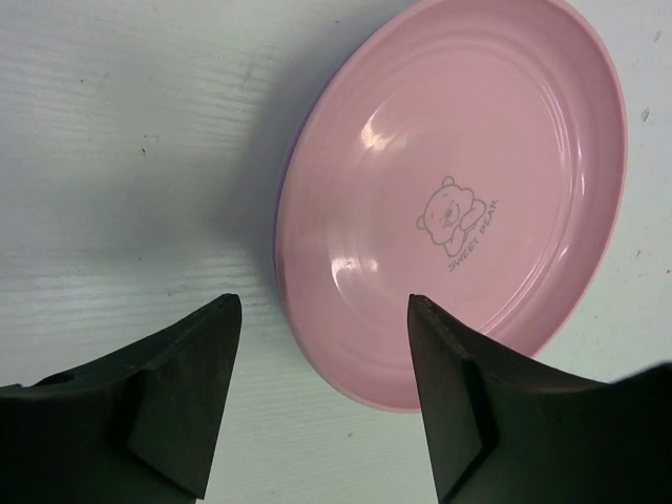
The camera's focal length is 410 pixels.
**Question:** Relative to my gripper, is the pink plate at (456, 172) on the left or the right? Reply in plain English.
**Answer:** Compared with the jaws, the pink plate is off to the right.

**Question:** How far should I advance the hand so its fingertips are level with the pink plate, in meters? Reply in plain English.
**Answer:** In the gripper's forward direction, the gap from the tips to the pink plate measures 0.083 m.

